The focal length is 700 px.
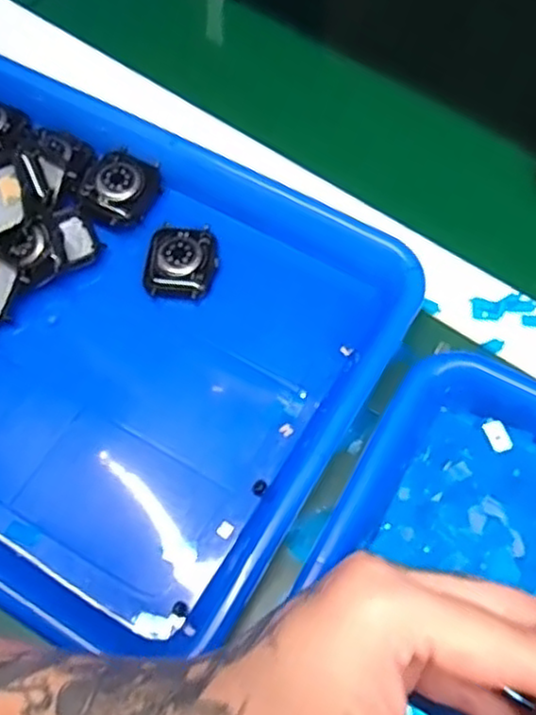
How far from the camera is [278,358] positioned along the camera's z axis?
0.368 meters

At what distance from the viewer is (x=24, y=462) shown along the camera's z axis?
0.344m

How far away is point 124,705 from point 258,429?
15.9 cm

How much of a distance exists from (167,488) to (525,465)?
0.172m

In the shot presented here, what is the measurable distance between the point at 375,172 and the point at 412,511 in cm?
88.7

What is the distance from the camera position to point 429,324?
0.380 m

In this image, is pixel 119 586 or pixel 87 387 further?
pixel 87 387

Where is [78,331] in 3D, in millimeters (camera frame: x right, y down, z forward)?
(-100, -13, 372)

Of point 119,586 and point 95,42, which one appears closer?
point 119,586

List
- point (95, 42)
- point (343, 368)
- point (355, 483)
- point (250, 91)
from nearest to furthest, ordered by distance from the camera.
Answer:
point (355, 483) < point (343, 368) < point (95, 42) < point (250, 91)

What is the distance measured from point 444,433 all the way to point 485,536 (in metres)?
0.053

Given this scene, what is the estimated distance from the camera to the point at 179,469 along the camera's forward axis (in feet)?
1.101

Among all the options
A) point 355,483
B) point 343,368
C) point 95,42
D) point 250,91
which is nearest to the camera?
point 355,483

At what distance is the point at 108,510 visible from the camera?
1.084ft

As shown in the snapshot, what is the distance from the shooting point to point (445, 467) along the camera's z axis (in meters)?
0.335

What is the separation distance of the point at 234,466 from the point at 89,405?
0.269 ft

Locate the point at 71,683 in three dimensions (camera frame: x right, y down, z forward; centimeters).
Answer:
(-6.3, 10.4, 22.1)

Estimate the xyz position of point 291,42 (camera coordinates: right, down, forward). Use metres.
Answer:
(0.033, -0.447, 1.010)

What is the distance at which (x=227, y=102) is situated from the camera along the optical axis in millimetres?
1040

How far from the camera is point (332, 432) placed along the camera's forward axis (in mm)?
321

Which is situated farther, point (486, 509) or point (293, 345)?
point (293, 345)

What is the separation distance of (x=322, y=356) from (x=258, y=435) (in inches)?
2.17

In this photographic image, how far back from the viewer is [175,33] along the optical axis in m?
0.944
